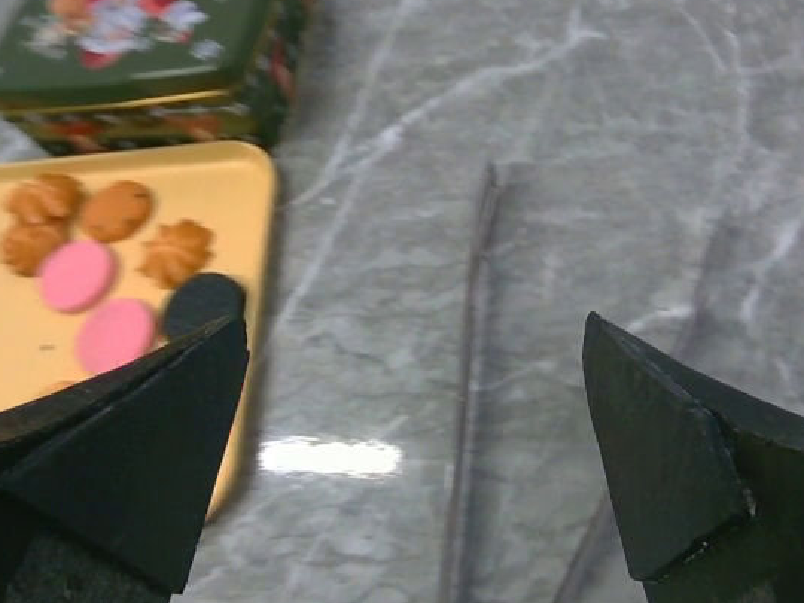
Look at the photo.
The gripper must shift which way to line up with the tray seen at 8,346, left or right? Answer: The tray seen at 8,346 is positioned to the gripper's left.
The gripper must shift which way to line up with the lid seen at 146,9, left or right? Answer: The lid seen at 146,9 is positioned to the gripper's left.
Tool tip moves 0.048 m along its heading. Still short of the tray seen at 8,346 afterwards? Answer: Yes
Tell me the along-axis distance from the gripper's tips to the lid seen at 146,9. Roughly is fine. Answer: The approach-axis offset between the TCP and the lid seen at 146,9 is 0.25 m.
